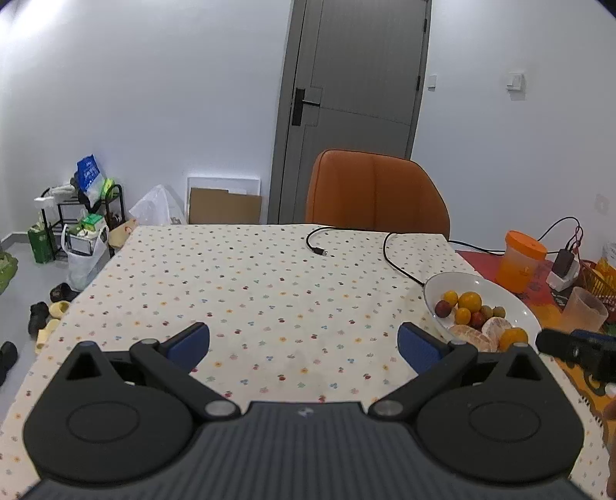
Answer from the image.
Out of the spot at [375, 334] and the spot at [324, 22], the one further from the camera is the spot at [324, 22].
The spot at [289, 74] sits 1.40 metres from the camera.
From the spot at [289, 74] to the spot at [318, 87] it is 0.19 metres.
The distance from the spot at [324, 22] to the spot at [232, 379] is 1.81 metres.
